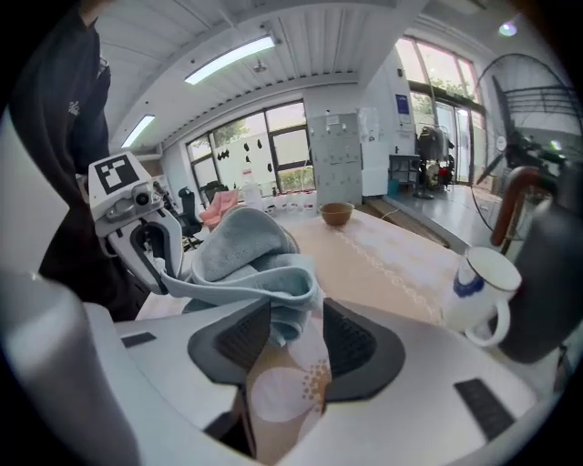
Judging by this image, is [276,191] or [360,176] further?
[276,191]

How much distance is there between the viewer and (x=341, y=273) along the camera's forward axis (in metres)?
0.24

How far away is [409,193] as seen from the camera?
7.619ft

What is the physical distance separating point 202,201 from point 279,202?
2.60 metres

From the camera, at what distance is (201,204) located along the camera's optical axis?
11.201 ft

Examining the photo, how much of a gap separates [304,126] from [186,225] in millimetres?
3276

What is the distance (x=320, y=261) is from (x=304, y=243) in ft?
0.29

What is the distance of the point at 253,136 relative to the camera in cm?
305.1

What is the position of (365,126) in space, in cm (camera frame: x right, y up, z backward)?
(137.4, 199.3, -207.3)

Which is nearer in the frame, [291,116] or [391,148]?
[391,148]

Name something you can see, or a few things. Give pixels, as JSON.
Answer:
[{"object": "towel", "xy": [274, 291]}]

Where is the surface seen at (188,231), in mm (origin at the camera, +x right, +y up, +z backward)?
(-1800, -7, -2011)

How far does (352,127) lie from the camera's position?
2066 mm

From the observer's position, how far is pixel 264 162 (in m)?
3.30

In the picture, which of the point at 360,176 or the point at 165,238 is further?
the point at 360,176

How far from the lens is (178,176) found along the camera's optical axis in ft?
10.99

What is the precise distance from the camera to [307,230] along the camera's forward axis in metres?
0.42

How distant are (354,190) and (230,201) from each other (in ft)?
8.09
